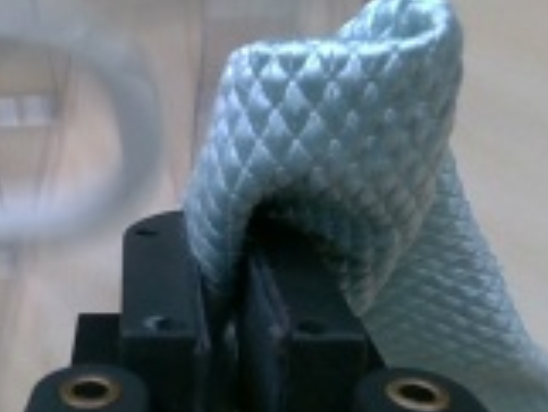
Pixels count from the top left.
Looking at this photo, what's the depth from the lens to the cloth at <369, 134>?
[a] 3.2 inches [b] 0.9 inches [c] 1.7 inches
a
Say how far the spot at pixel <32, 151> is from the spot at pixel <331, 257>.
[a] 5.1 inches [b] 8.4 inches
b
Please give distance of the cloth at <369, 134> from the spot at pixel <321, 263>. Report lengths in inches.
0.6 inches
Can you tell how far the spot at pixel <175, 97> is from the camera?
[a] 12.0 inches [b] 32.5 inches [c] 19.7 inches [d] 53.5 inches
a
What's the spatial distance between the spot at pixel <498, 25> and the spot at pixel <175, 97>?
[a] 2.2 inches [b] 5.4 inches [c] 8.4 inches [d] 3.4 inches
b
